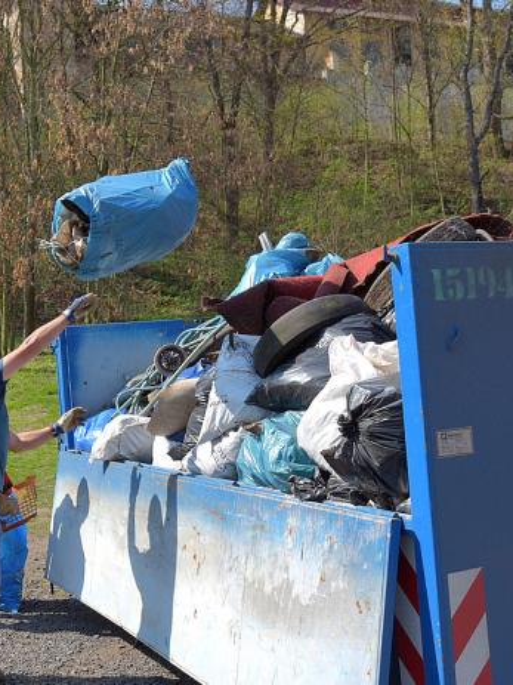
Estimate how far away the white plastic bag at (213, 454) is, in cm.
448.4
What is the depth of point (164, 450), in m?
5.137
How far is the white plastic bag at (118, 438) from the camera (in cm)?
543.4
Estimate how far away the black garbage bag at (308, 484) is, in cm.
381.0
